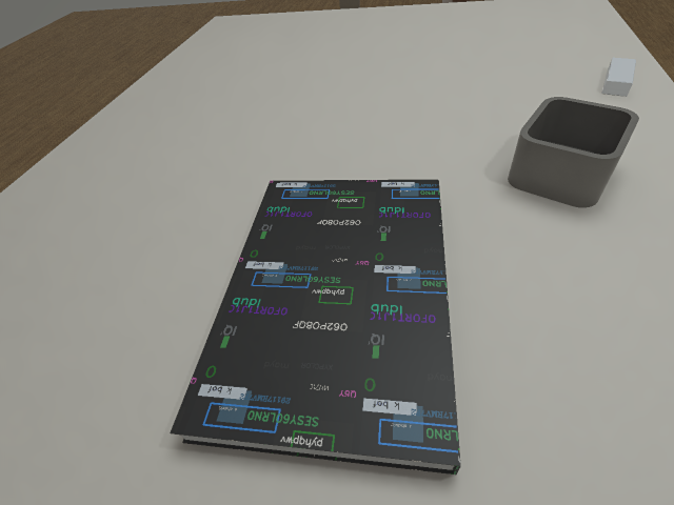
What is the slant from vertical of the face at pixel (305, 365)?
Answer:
90 deg
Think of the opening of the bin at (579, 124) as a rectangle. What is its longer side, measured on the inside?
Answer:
0.080 m
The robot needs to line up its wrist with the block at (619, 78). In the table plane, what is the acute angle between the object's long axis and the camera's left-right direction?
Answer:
61 deg
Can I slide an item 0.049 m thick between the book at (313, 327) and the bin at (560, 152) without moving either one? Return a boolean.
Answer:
true
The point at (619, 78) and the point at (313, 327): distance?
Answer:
0.487 m
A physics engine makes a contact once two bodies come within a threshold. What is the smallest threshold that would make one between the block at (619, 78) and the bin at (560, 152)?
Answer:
0.136 m
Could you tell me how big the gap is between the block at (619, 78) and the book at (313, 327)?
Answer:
0.286 m
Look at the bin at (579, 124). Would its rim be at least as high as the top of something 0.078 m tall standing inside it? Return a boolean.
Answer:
false
